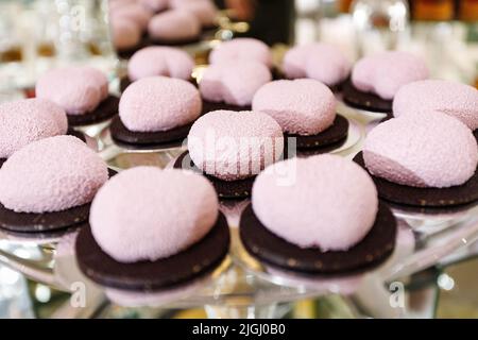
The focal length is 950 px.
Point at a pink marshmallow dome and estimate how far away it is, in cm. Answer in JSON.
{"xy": [152, 213], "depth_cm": 41.8}
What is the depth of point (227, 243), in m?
0.441
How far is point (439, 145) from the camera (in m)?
0.475
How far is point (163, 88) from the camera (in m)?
0.564
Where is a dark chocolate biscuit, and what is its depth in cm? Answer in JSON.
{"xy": [316, 256], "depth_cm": 42.2}
